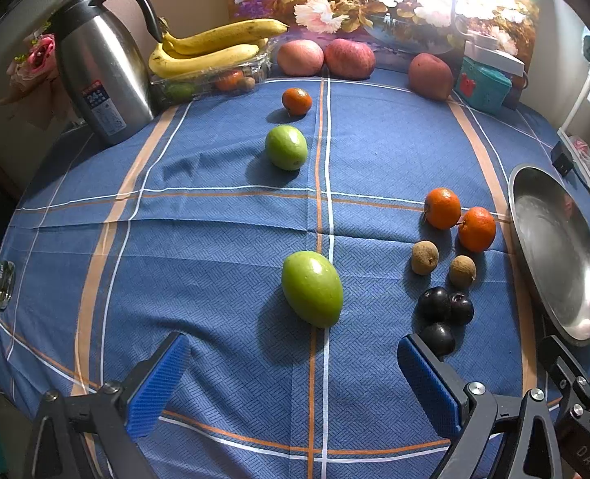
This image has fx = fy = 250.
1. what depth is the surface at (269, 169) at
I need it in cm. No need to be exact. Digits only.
24
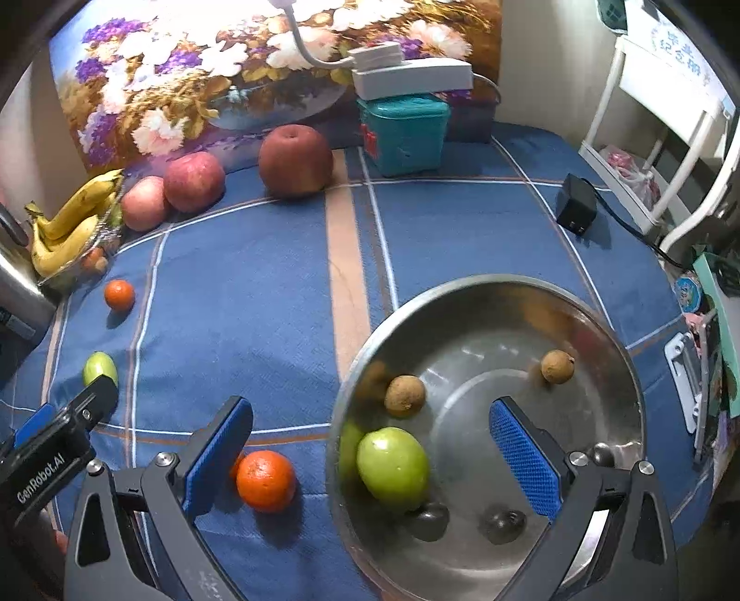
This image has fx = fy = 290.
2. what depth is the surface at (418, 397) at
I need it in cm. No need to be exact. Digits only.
16
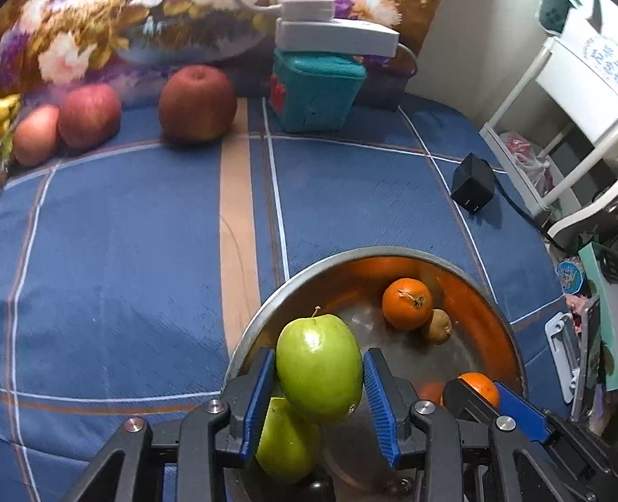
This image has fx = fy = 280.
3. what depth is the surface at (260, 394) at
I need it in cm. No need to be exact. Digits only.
8
